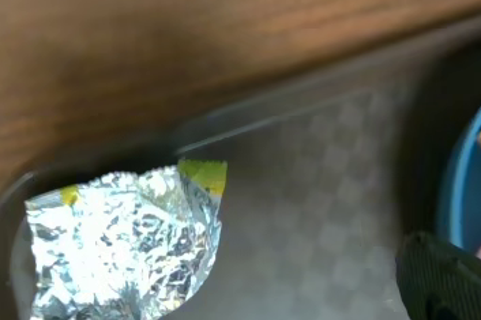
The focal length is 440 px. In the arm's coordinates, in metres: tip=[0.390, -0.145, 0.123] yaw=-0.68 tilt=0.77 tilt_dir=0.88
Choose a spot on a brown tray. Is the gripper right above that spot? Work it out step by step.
Brown tray: pixel (335, 142)
Spot straight below the gripper: (183, 251)
Offset right in the picture ≈ 0.079 m
Offset up in the picture ≈ 0.055 m
Picture right, in the arm's axes = (cos(yaw), sin(yaw)) = (cos(-0.68), sin(-0.68)) = (0.778, -0.629)
Picture up, in the arm's axes = (-sin(yaw), cos(yaw)) = (0.629, 0.778)
Move = offset right × picture right + offset up × picture up = 0.079 × (0.778, -0.629) + 0.055 × (0.629, 0.778) = (0.096, -0.007) m
New position = tip + move = (0.390, -0.145) + (0.096, -0.007) = (0.486, -0.152) m
Distance to move = √(0.096² + (-0.007)²) = 0.096 m
Lined up (within 0.02 m)? 0.096 ≥ 0.02, so no
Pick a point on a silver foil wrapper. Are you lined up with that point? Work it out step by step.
Silver foil wrapper: pixel (126, 229)
Spot straight below the gripper: (183, 251)
Offset right in the picture ≈ -0.025 m
Offset up in the picture ≈ 0.009 m
Picture right, in the arm's axes = (cos(yaw), sin(yaw)) = (cos(-0.68), sin(-0.68)) = (0.778, -0.629)
Picture up, in the arm's axes = (-sin(yaw), cos(yaw)) = (0.629, 0.778)
Move = offset right × picture right + offset up × picture up = -0.025 × (0.778, -0.629) + 0.009 × (0.629, 0.778) = (-0.014, 0.023) m
New position = tip + move = (0.390, -0.145) + (-0.014, 0.023) = (0.376, -0.122) m
Distance to move = √((-0.014)² + 0.023²) = 0.027 m
Lined up (within 0.02 m)? 0.027 ≥ 0.02, so no
